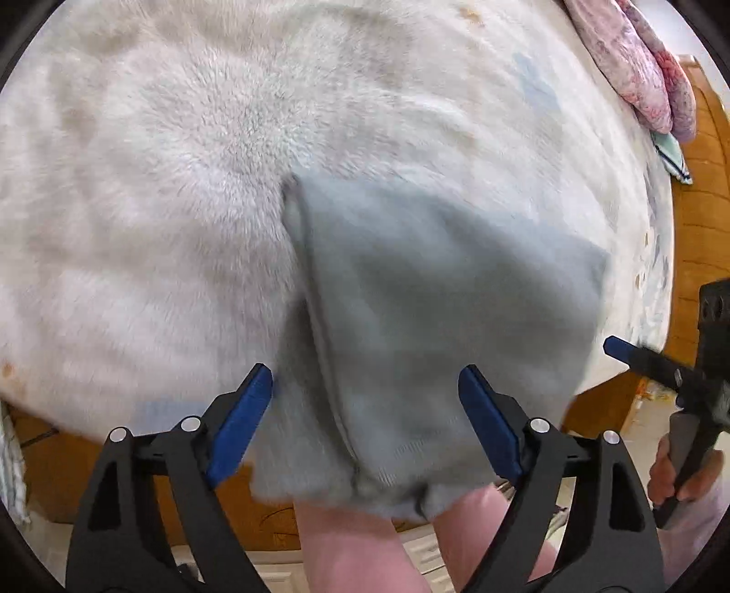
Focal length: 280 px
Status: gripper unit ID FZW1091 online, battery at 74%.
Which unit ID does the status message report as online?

FZW1091

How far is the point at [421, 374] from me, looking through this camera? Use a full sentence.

The point at [421, 374] is at a depth of 14.2 centimetres.

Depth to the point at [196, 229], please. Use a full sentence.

The point at [196, 229] sits 11.7 centimetres from the camera.

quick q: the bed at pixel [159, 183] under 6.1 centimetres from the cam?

no

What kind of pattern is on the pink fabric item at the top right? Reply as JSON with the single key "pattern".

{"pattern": "floral"}

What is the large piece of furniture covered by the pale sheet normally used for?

It is a bed, normally used for sleeping or resting on.

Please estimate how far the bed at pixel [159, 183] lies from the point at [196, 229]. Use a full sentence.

The vector from the bed at pixel [159, 183] to the point at [196, 229] has a length of 3.4 centimetres.

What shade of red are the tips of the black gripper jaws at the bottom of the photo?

The tips of those jaws are not red; they are blue.

